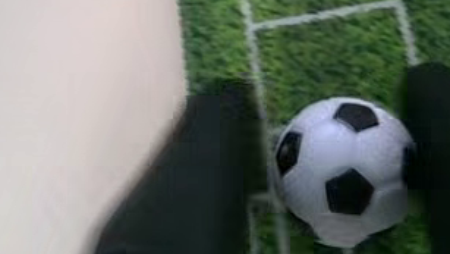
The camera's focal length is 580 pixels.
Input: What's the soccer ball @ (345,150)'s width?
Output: 2.1 centimetres
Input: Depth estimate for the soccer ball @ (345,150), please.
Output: 8.2 centimetres
